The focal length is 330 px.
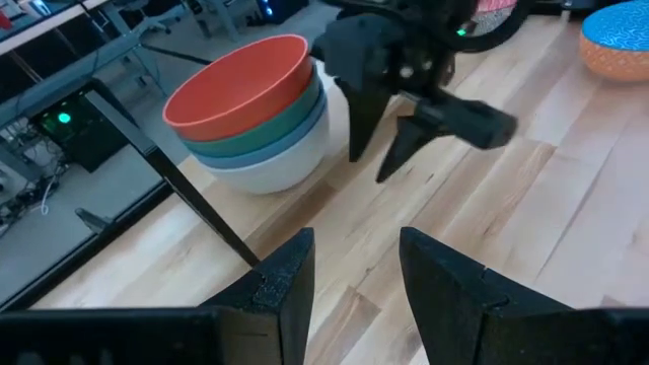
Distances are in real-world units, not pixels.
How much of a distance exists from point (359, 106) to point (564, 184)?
0.229m

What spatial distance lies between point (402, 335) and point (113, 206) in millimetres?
2307

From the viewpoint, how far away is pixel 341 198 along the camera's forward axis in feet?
1.324

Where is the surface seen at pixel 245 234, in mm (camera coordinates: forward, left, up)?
(345, 86, -51)

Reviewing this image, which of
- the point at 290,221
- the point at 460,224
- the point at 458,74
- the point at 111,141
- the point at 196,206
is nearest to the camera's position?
the point at 196,206

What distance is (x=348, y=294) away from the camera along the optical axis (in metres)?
0.320

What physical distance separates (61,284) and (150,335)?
537 mm

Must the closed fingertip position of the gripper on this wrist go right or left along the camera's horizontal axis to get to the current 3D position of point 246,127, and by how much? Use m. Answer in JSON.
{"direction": "left", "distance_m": 0.081}

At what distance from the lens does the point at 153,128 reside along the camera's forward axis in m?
2.639

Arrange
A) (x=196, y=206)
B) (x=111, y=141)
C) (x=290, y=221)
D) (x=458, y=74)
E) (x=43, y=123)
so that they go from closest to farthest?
(x=196, y=206), (x=290, y=221), (x=458, y=74), (x=43, y=123), (x=111, y=141)

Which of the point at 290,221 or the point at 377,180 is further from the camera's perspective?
the point at 290,221

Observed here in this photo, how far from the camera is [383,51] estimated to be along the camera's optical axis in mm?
209

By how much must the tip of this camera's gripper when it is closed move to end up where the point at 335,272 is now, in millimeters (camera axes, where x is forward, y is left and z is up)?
(230, 2, -70)

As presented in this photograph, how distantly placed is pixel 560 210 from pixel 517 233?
5.0cm

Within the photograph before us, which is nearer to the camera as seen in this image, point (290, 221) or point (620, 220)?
point (620, 220)

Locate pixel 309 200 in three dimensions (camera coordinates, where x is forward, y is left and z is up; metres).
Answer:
(0.416, 0.022, -0.017)

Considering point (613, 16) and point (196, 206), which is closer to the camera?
point (196, 206)

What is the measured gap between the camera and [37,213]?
2274 mm

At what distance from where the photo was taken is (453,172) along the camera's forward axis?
38.3 cm

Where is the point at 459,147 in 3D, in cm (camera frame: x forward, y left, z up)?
(40.8, -16.5, 4.8)

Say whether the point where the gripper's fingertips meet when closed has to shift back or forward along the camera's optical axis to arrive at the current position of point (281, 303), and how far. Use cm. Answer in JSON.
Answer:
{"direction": "back", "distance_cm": 5.0}

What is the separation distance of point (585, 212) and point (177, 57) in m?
3.780

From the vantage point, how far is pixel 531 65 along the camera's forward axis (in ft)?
1.567

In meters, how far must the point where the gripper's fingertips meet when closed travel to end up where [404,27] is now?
0.174

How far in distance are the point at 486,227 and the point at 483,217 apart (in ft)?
0.042

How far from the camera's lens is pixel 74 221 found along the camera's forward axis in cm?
209.3

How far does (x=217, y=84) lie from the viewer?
0.401 m
